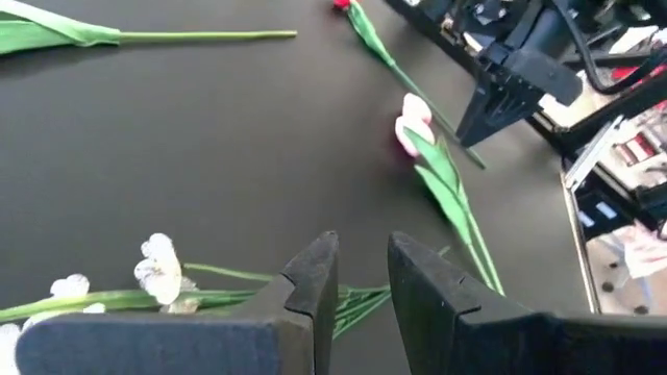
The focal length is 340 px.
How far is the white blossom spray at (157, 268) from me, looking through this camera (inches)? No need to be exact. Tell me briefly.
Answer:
The range from the camera to the white blossom spray at (157, 268) is 7 inches.
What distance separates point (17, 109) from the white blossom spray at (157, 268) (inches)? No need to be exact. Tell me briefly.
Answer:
distance from point (17, 109) to the white blossom spray at (157, 268) is roughly 5 inches
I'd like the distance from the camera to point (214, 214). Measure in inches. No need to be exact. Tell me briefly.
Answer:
Point (214, 214) has a depth from the camera of 9 inches.
